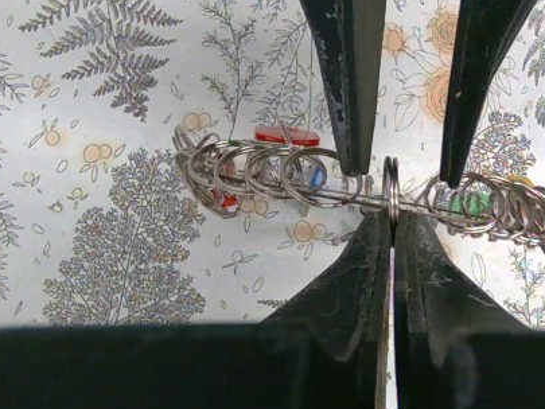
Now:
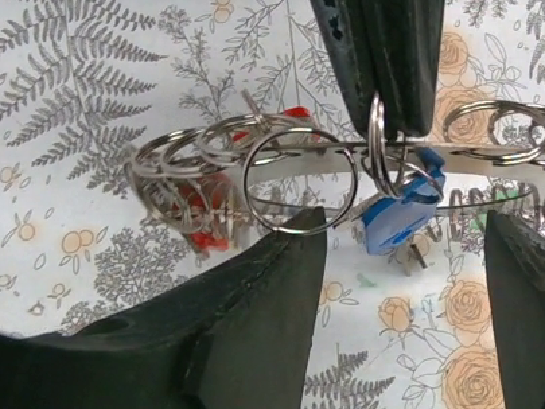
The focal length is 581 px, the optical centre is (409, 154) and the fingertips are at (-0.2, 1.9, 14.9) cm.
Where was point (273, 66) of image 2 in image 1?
[293, 21]
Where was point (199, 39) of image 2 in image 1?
out of view
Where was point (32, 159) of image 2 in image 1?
[62, 72]
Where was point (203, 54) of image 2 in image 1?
out of view
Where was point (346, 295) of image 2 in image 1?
[328, 236]
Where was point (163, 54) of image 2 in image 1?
out of view
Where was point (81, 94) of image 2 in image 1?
[112, 18]
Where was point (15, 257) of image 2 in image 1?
[40, 159]
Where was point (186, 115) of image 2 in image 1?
[207, 53]
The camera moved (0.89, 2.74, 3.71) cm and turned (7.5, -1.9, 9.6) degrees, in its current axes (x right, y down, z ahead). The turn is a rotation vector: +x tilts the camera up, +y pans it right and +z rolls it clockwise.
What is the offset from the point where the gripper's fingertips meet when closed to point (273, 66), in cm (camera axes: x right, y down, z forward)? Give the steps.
Match in image 1: (293, 21)
Lens distortion: small
Without the rotation = (293, 21) rotated by (-7.5, 1.9, -9.6) degrees = (301, 118)
Shift in y = 118 − 66 = 52 px
Pixels from centre = 118 − 154 = -36 px
Depth = (focal length × move down − pixels from centre × move ahead) ÷ shift = (581 × 2.74 − (-36) × 3.71) ÷ 52 = (1591.94 − (-133.56)) ÷ 52 = 1725.5 ÷ 52 = 33.2 cm
Right of the camera = (x − centre x) × depth ÷ focal length = (273 − 409) × 33.2 ÷ 581 = -7.8 cm
Down from the camera = (y − centre y) × depth ÷ focal length = (66 − 154) × 33.2 ÷ 581 = -5.0 cm
Offset = (right, down, depth) − fingertips = (-7.8, -5.0, 33.2) − (-0.2, 1.9, 14.9) = (-7.6, -6.9, 18.3) cm
Is that point where the fingertips would close? no
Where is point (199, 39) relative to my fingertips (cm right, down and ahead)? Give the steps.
Match in image 1: out of view, so can't triangulate
Depth ≈ 33.4 cm
Right of the camera = (x − centre x) × depth ÷ focal length = (199 − 409) × 33.4 ÷ 581 = -12.1 cm
Down from the camera = (y − centre y) × depth ÷ focal length = (39 − 154) × 33.4 ÷ 581 = -6.6 cm
Offset = (right, down, depth) − fingertips = (-12.1, -6.6, 33.4) − (-0.2, 1.9, 14.9) = (-11.9, -8.5, 18.5) cm
Is that point where the fingertips would close? no
